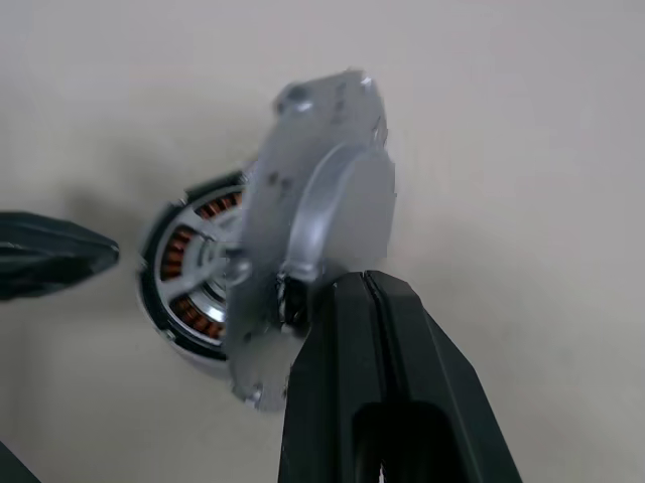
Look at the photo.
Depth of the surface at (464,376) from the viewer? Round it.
About 6 centimeters.
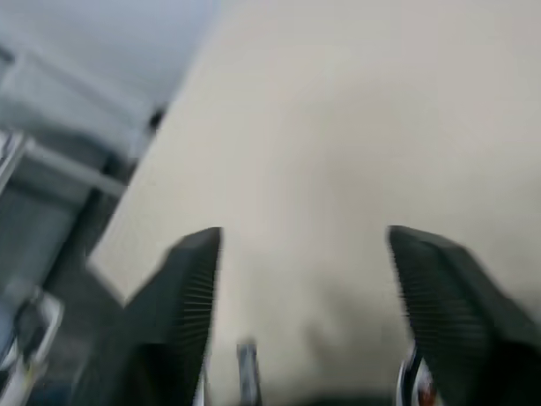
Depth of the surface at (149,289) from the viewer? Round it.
About 7 centimeters.
